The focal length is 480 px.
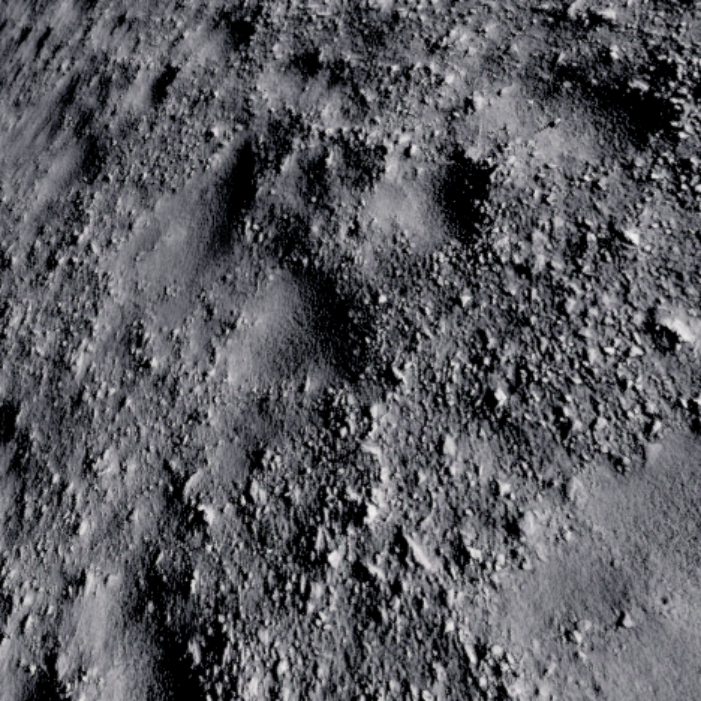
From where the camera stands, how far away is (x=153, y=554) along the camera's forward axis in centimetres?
290

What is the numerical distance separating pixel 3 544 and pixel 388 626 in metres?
2.99

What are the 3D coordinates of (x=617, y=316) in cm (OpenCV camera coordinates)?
(132, -16, 242)

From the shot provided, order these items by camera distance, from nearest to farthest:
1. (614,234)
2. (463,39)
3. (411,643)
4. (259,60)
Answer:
1. (411,643)
2. (614,234)
3. (463,39)
4. (259,60)

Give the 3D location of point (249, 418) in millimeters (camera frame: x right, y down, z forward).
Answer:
(-651, 438, 3037)

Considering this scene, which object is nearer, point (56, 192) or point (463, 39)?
point (463, 39)

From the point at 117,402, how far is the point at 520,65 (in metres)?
3.77

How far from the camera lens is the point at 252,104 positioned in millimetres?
4479

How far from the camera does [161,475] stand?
3.13 meters

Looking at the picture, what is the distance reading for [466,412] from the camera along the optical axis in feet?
8.25

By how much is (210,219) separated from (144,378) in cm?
144

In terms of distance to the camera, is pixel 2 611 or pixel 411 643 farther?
pixel 2 611

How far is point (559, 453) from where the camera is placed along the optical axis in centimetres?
226

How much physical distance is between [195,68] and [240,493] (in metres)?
4.71

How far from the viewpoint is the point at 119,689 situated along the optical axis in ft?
8.61

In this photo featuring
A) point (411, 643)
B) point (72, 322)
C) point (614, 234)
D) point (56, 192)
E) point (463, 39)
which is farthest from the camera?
point (56, 192)

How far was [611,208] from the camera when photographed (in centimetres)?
267

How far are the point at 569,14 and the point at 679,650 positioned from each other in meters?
3.79

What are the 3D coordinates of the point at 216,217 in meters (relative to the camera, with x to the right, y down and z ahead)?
(-1.13, -1.11, 4.01)

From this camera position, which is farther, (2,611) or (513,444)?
(2,611)

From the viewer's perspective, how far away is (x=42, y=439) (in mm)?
3746

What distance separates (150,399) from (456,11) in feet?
12.6

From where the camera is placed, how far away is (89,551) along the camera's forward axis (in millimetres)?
3105
